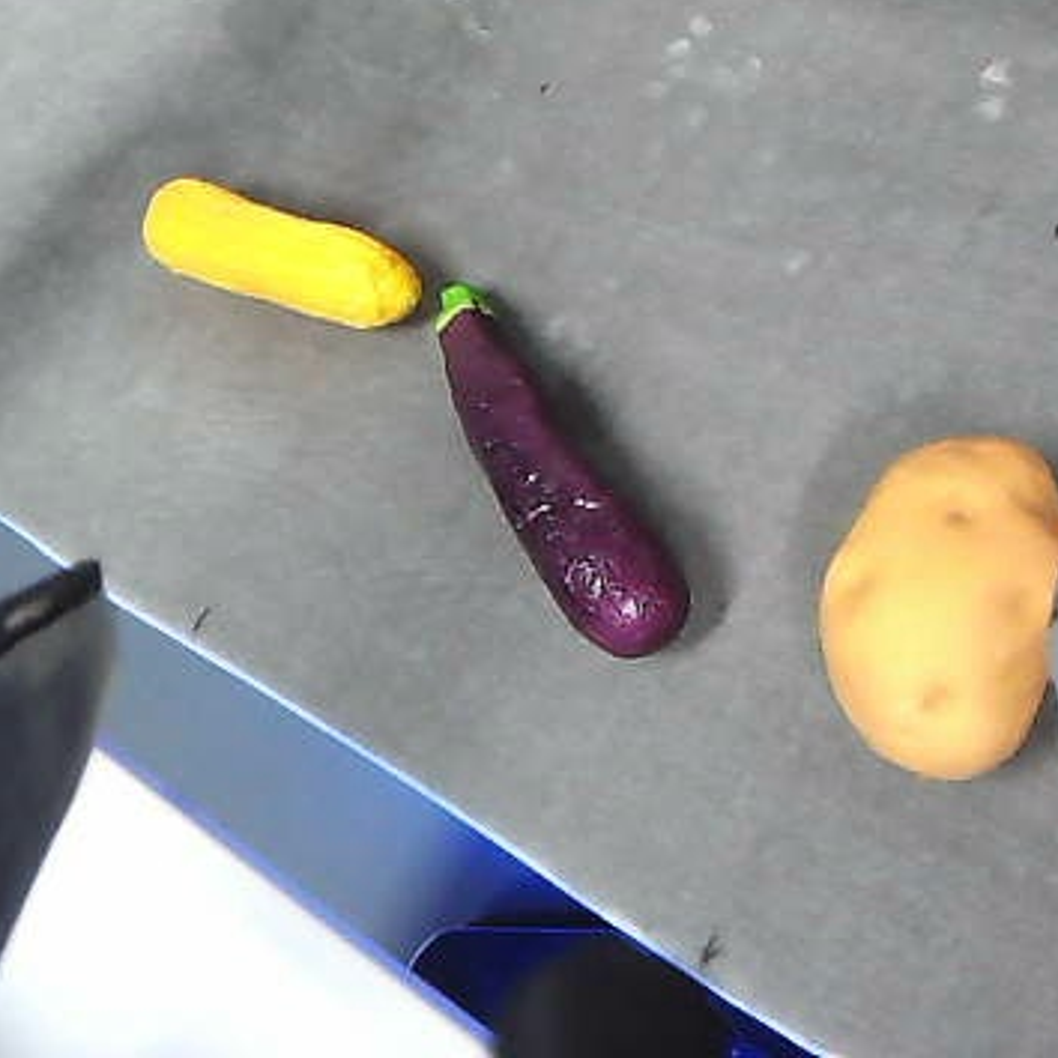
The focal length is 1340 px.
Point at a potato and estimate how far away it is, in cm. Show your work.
Position in the image: (939, 581)
Endpoints: (907, 765), (976, 437)
Span in pixels = sqrt((976 - 907)**2 + (765 - 437)**2) = 335 px
Actual span ~ 9.0 cm
Distance from the camera = focal length * actual span / span in pixels = 1340 * 9.0 / 335 = 36.0 cm
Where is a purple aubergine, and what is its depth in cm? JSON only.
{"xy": [608, 572], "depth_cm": 40.7}
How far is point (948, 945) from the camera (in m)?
0.363
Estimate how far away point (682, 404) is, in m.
0.466
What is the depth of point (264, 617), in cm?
48.7
